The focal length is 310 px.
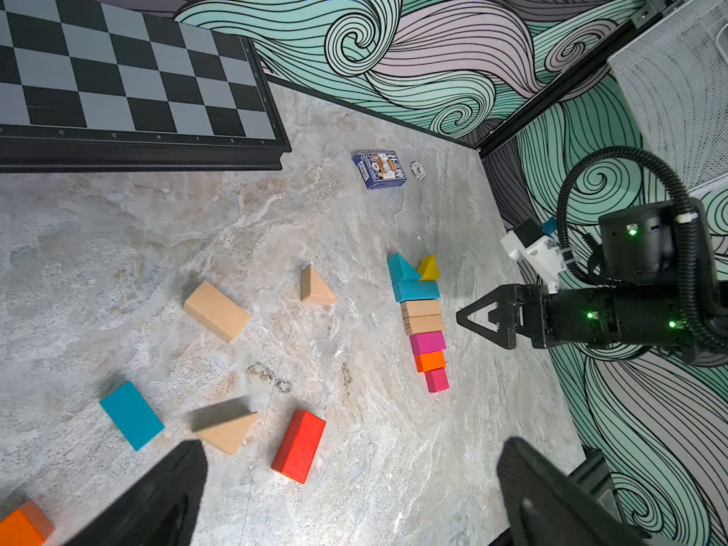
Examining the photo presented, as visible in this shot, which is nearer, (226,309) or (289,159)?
(226,309)

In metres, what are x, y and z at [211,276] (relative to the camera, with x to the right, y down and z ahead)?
(-0.174, 0.004, 0.339)

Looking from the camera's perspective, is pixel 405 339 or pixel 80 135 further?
pixel 405 339

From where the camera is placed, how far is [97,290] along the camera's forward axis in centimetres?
27.8

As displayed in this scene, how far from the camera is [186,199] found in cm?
35.2

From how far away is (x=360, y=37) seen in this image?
1.690ft

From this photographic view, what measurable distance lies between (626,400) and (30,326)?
92.5 centimetres

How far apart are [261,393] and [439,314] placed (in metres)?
0.302

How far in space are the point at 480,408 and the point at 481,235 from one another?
0.340m

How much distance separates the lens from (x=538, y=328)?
349 mm

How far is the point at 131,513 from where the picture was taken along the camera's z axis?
6.3cm

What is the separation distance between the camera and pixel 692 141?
1.674ft

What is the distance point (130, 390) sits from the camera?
25.0 centimetres

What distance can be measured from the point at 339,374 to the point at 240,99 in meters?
0.357

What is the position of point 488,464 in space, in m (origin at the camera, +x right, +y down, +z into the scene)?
(0.193, 0.279, 0.481)

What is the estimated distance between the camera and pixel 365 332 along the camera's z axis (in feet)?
1.422

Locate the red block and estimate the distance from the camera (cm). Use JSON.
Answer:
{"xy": [299, 444], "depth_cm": 30.7}

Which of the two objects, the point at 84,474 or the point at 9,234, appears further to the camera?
the point at 9,234
